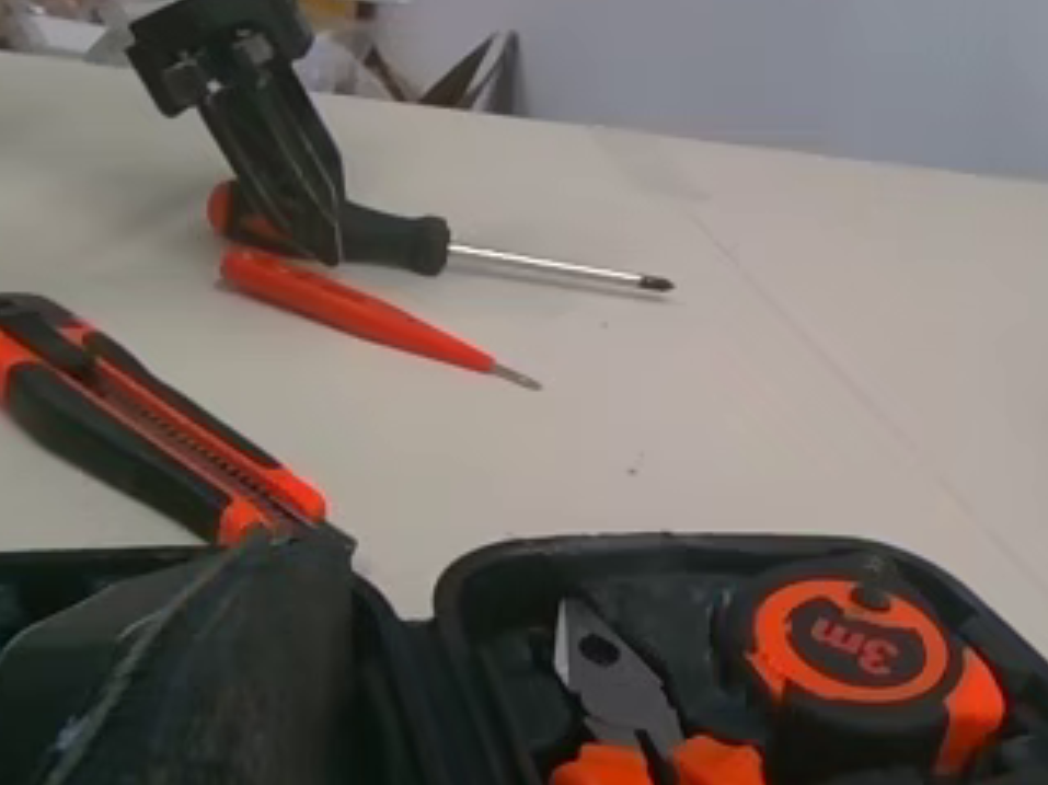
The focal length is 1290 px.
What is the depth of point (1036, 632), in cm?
38.1
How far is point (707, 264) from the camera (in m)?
0.59
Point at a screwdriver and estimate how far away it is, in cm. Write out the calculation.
Location: (300, 290)
Edge pixels: (222, 260), (535, 379)
Apparent size = √((535 - 222)² + (379 - 260)²) = 335 px
Physical size ≈ 11.8 cm
Depth = focal length · physical size / apparent size = 1290 · 11.8 / 335 = 45.4 cm
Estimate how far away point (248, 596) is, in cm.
8.0
